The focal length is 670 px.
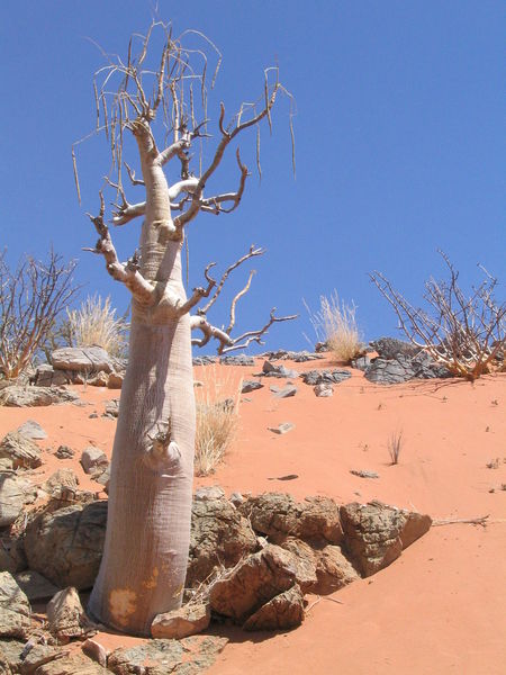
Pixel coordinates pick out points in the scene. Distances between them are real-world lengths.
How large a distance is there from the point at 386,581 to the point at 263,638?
954 mm

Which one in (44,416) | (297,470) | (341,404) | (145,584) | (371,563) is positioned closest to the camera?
(145,584)

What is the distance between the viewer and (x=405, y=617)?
3674 mm

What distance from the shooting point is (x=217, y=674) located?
10.6 feet

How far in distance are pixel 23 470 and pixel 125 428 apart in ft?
6.35

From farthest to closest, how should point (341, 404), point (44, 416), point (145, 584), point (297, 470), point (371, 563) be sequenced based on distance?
point (341, 404)
point (44, 416)
point (297, 470)
point (371, 563)
point (145, 584)

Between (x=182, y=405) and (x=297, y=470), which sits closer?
(x=182, y=405)

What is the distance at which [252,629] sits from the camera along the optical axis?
3.69m

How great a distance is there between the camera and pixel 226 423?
237 inches

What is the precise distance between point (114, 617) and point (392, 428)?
4349 millimetres

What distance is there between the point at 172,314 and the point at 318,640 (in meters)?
1.90

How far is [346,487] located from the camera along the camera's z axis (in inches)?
207

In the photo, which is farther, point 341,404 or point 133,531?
point 341,404

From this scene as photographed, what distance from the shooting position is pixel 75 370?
903cm

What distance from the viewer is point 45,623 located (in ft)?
11.6

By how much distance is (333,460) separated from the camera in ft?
19.7

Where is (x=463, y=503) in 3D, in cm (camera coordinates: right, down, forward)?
(166, 131, 531)

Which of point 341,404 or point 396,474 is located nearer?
point 396,474

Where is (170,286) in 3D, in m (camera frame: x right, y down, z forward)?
(-0.48, -0.30, 3.94)

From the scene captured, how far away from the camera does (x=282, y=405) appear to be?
26.8 feet

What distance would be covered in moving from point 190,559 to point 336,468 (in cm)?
205

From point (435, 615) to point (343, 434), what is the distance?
343 cm

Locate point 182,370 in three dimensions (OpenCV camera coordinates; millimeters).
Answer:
(-400, 189, 3832)
